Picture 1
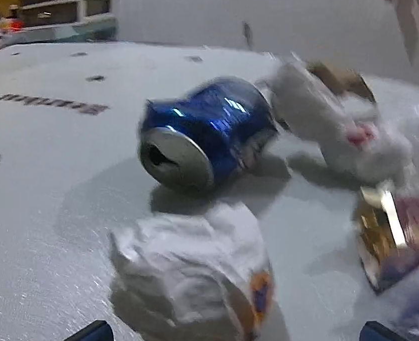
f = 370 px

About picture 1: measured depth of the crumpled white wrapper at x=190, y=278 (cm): 13.3
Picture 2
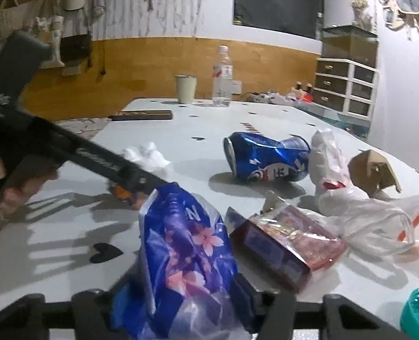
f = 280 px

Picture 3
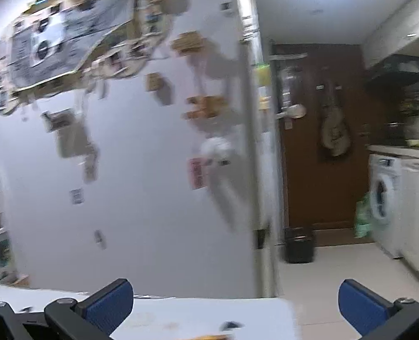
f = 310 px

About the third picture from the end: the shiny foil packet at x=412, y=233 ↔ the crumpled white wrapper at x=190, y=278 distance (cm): 12.0
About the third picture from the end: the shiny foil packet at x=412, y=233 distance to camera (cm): 17.3
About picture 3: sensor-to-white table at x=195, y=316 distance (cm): 47.1
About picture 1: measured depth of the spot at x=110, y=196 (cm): 25.7
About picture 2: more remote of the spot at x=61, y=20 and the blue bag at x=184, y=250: spot at x=61, y=20
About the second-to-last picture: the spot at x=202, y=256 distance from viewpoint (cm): 12.0
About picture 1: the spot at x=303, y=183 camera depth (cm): 27.1
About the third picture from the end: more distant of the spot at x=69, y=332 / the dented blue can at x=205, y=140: dented blue can at x=205, y=140
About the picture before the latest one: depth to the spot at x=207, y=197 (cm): 30.5
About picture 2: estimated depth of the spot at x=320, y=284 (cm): 17.9
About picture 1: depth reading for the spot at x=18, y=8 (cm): 129.2
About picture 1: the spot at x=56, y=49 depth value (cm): 78.7
